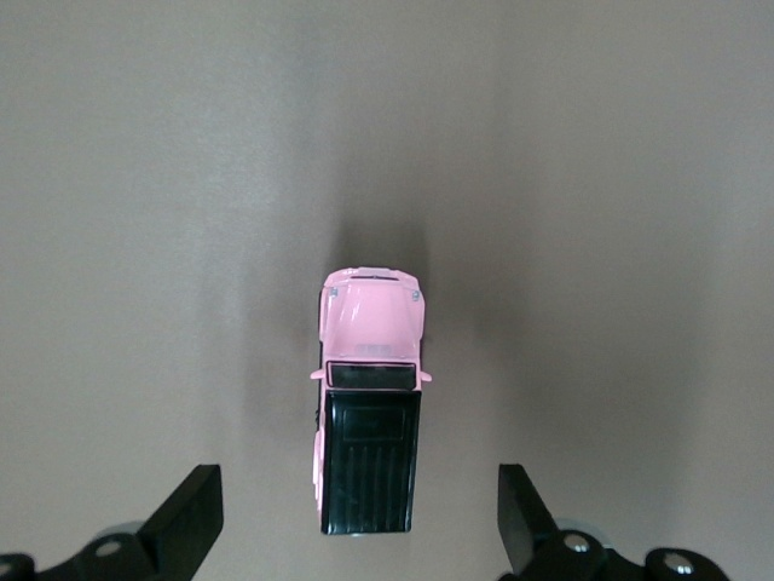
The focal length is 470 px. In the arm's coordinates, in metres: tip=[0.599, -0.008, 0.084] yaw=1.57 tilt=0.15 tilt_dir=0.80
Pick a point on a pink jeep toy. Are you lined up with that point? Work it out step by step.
Pink jeep toy: pixel (371, 375)
Going straight down, the gripper lands at: (356, 418)
Offset right in the image: about 0.008 m
Offset up in the image: about 0.015 m
Image right, in the arm's axes = (cos(yaw), sin(yaw)) = (cos(1.57), sin(1.57)) = (0.001, 1.000)
Image up, in the arm's axes = (-sin(yaw), cos(yaw)) = (-1.000, 0.001)
Move = offset right * image right + offset up * image up = 0.008 * (0.001, 1.000) + 0.015 * (-1.000, 0.001) = (-0.015, 0.008) m
Target = tip + move = (0.599, -0.008) + (-0.015, 0.008) = (0.584, 0.000) m
Distance to move = sqrt((-0.015)^2 + 0.008^2) = 0.017 m
Lined up (within 0.02 m)? 0.017 < 0.02, so yes
